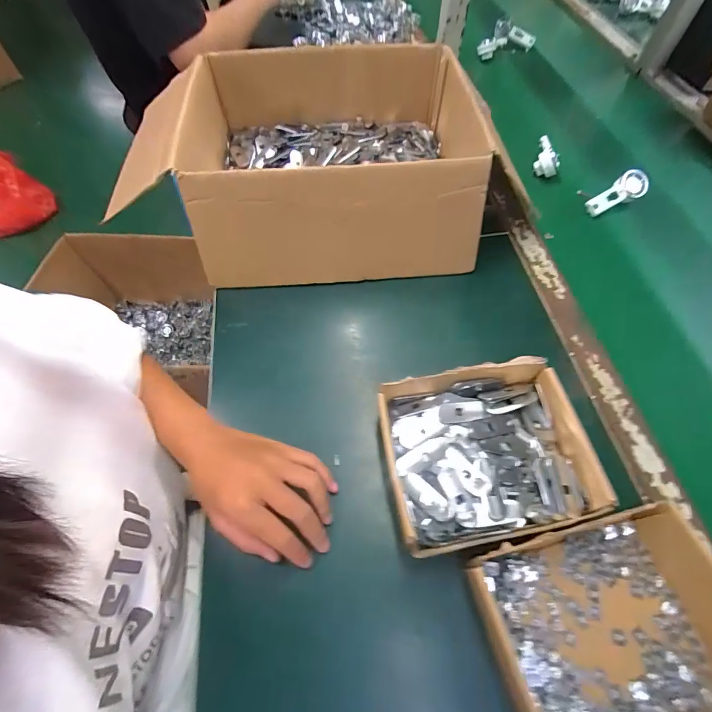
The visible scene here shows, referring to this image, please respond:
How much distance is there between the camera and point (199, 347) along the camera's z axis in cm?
122.1

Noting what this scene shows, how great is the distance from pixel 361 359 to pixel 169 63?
76.1 centimetres

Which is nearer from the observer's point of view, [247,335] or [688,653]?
[688,653]

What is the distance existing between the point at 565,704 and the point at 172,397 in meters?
0.40

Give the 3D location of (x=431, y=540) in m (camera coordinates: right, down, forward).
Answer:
(0.062, 0.152, 0.310)

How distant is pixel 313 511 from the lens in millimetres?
311

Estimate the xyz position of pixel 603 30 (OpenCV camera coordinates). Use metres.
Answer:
(0.589, -0.773, 0.889)

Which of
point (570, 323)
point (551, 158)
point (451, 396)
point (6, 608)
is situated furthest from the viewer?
point (551, 158)

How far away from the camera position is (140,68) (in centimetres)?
78.7

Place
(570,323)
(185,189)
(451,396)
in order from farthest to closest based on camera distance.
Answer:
(570,323)
(185,189)
(451,396)

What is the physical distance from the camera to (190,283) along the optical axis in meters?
1.12

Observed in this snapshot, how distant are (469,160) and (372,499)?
1.180 ft

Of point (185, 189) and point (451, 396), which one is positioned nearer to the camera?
point (451, 396)

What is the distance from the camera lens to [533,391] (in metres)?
0.37

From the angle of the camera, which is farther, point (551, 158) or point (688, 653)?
point (551, 158)

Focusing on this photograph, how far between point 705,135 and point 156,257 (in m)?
1.26

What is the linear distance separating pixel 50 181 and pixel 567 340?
6.329ft

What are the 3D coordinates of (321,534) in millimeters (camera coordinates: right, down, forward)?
(-29, 152, 321)

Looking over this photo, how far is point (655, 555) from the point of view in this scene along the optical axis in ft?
1.02

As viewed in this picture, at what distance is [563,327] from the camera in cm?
43.9

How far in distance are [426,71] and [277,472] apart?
493 millimetres

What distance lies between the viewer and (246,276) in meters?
0.46

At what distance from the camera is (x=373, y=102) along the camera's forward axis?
0.53 m
